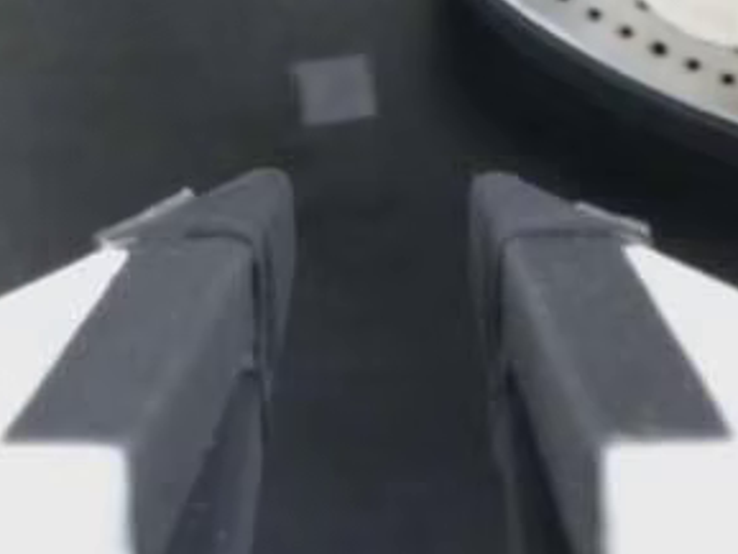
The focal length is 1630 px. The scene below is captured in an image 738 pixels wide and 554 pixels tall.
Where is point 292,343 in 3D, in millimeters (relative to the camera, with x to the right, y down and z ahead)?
(-19, 16, 399)

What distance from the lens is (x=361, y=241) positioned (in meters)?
0.411

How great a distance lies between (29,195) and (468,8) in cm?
12.7

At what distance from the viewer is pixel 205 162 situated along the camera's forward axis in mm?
420

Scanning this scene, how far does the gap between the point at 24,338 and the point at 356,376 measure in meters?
0.313

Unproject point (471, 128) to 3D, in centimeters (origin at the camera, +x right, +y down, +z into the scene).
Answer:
(2.7, -3.9, 42.4)

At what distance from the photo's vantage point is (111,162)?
0.419m

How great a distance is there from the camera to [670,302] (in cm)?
8.9

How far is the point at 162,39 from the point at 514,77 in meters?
0.095

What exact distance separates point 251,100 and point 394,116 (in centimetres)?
3.8

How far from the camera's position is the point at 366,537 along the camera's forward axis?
37.9 cm

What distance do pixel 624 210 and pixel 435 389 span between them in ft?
0.226

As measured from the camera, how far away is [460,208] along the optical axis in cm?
41.5

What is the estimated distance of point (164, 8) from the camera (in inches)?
17.27

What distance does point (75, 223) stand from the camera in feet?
1.350

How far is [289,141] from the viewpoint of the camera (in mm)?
422

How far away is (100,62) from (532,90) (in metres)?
0.115

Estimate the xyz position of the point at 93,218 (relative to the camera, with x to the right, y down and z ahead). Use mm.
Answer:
(-70, -15, 412)
